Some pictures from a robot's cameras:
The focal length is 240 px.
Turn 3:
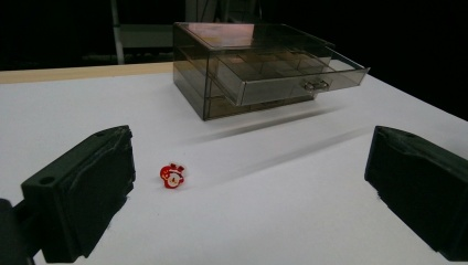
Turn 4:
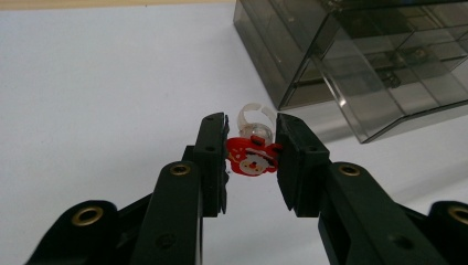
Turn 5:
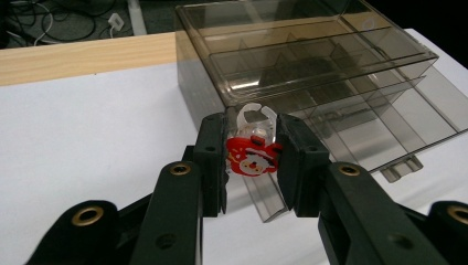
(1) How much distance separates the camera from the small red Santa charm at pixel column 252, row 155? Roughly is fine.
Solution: 95 mm.
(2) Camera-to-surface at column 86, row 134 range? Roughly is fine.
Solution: 249 mm.
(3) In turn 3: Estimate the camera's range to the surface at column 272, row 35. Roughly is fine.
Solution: 400 mm.
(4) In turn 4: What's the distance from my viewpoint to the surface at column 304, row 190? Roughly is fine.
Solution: 82 mm.
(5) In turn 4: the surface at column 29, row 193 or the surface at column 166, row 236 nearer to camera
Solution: The surface at column 166, row 236.
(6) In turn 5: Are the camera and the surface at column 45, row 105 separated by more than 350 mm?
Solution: No.
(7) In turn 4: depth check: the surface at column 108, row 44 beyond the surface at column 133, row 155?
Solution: Yes.
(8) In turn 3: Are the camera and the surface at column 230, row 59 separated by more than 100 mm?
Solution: Yes.
